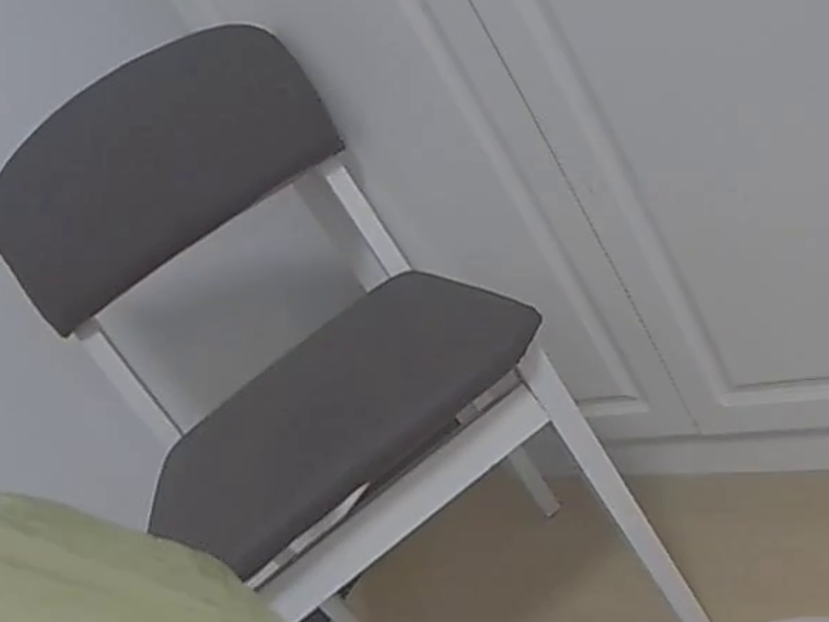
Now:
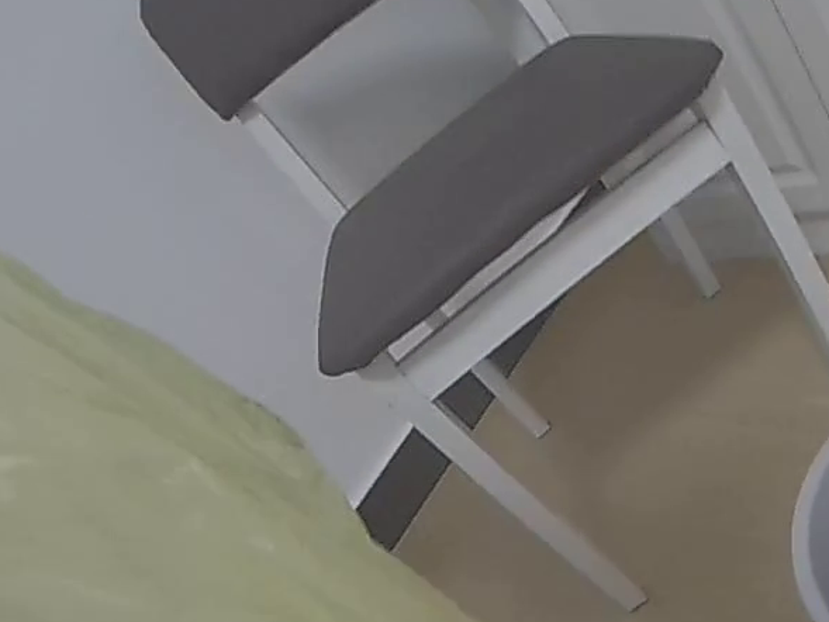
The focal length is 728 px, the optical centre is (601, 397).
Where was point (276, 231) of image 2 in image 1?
[114, 441]
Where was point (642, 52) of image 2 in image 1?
[473, 301]
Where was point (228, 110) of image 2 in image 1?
[67, 327]
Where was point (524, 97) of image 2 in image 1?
[357, 338]
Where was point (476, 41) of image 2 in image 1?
[319, 267]
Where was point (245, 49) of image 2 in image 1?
[89, 266]
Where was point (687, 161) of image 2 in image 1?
[506, 421]
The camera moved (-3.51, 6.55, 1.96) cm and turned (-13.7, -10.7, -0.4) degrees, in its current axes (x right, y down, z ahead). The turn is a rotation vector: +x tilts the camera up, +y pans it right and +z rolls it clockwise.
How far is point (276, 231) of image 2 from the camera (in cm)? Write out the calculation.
In image 1: (114, 441)
Lens distortion: too large to triangulate
Depth ≈ 95.3 cm
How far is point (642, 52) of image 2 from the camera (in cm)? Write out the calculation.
In image 1: (473, 301)
Lens distortion: too large to triangulate
Depth ≈ 57.7 cm
